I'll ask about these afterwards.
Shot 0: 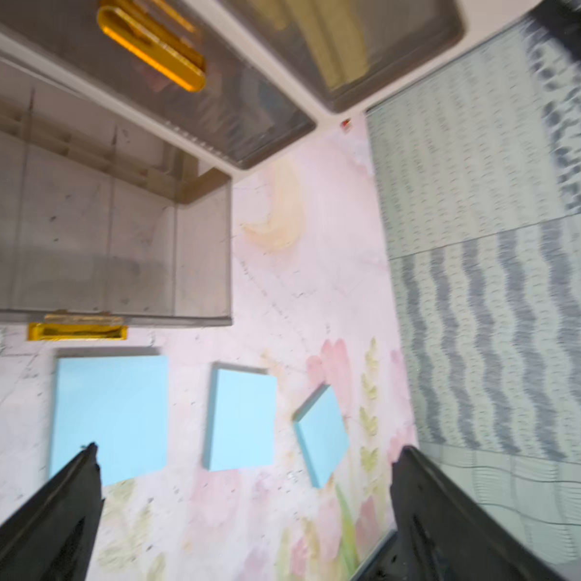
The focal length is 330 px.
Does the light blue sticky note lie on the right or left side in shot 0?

left

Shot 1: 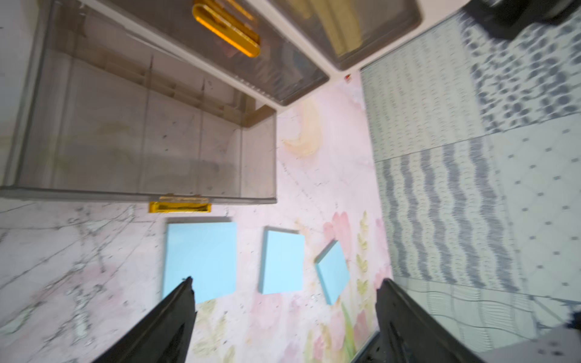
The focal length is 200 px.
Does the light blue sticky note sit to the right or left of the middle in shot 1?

left

